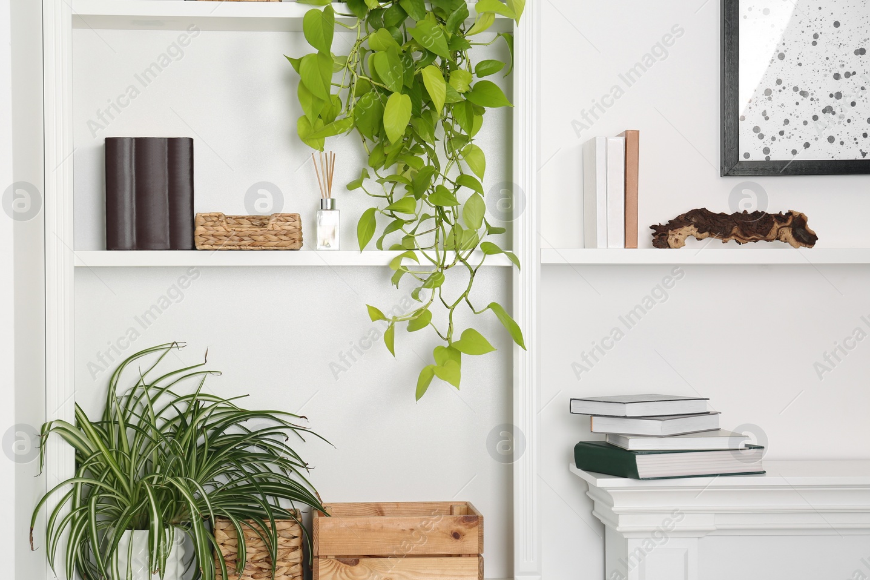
### What is the longest measurement of the wicker storage basket located at [247, 232]? (Unit: m) Leave out the unit.
0.20

### the reed diffuser located at [327, 204] vs the green hardcover book located at [666, 461], which is bigger irl
green hardcover book

### Which is of larger size, the piece of driftwood located at [734, 227] or the white book located at [681, 442]?
piece of driftwood

